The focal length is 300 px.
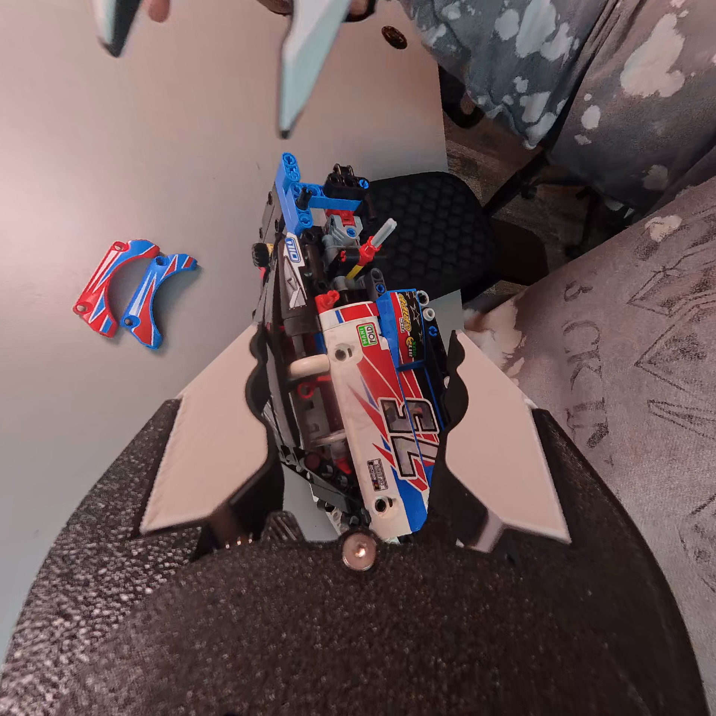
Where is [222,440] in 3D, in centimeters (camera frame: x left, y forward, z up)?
(3.5, 7.7, -2.1)

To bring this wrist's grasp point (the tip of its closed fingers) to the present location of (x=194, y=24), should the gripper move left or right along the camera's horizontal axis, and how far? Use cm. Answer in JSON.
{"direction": "left", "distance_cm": 15.2}

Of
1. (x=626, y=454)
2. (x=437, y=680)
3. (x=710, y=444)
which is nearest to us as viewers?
(x=437, y=680)

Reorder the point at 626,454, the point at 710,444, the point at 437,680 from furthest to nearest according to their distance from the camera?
1. the point at 626,454
2. the point at 710,444
3. the point at 437,680

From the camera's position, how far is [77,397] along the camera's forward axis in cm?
18.3

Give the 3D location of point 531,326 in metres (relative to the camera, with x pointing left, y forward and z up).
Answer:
(-0.167, 0.288, 0.031)

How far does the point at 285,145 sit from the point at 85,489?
0.309m

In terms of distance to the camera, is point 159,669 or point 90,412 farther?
point 90,412

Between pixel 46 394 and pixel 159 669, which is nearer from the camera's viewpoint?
pixel 159 669

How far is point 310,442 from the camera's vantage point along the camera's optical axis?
128mm

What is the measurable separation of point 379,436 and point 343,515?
2.01 inches

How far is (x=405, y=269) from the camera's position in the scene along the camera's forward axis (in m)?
0.272

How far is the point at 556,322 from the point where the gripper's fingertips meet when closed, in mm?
210

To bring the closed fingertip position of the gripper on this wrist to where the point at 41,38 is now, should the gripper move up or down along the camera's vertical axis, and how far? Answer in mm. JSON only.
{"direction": "up", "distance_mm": 228}

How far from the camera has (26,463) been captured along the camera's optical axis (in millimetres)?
168

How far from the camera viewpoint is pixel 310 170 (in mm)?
286

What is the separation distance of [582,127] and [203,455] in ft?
1.198

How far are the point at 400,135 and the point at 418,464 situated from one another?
36.8 cm

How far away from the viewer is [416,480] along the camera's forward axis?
0.123 metres

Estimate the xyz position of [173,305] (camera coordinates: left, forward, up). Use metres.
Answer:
(0.132, 0.215, 0.037)

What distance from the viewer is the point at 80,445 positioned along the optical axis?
0.178 meters

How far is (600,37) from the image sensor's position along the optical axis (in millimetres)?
216

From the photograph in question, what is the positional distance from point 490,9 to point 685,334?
26.1 cm

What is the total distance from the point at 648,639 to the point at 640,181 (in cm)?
36.2

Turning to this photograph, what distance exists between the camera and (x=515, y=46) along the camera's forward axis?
0.226 meters

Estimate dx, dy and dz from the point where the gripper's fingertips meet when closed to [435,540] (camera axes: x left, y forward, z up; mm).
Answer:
(-14, -96, -49)
